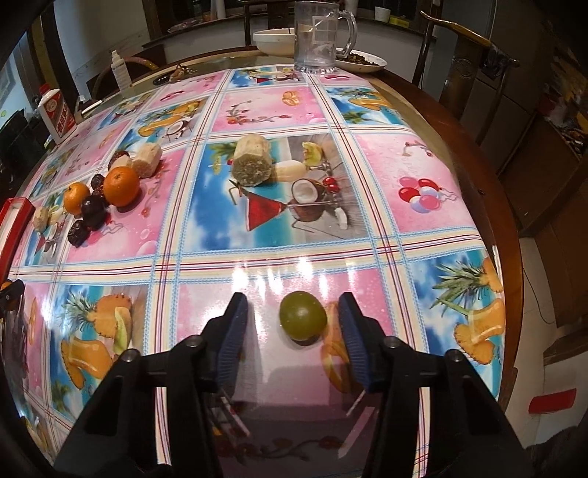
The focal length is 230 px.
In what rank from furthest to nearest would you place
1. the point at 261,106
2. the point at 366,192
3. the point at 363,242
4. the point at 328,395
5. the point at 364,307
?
the point at 261,106, the point at 366,192, the point at 363,242, the point at 364,307, the point at 328,395

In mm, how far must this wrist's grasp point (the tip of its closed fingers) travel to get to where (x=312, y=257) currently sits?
31

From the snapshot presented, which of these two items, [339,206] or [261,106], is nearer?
[339,206]

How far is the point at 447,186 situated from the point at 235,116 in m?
0.24

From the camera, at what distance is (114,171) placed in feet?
0.48

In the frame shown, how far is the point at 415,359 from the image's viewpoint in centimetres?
6.3

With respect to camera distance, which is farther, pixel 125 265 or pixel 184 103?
pixel 184 103

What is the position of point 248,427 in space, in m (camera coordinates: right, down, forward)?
(-0.023, 0.098, 0.089)

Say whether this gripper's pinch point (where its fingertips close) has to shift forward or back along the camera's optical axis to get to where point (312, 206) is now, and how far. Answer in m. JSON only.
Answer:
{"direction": "forward", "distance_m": 0.030}

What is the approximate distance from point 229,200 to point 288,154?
6.9cm

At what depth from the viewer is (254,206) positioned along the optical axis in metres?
0.16

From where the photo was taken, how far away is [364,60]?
0.42 m

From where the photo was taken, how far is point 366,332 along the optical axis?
0.08 meters

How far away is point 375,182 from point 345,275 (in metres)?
0.09

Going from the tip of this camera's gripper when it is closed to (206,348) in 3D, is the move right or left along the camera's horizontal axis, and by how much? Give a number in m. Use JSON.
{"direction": "left", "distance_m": 0.033}

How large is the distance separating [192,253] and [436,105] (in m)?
0.49

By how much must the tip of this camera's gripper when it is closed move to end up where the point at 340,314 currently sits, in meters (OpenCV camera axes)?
(0.025, 0.002, -0.015)

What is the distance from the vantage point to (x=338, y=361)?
107 millimetres

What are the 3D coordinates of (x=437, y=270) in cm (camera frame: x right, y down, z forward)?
(10.0, 1.9, 13.0)

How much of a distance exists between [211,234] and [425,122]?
30.1cm

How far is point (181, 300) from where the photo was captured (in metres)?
0.12

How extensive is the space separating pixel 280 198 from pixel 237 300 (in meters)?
0.08

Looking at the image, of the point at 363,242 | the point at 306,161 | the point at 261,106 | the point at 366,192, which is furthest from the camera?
the point at 261,106

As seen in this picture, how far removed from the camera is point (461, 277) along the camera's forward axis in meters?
0.13

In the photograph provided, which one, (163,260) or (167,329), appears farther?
(163,260)

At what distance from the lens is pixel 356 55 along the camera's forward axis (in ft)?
1.39

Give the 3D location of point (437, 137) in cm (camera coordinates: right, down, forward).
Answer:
(18.6, -13.4, 22.2)
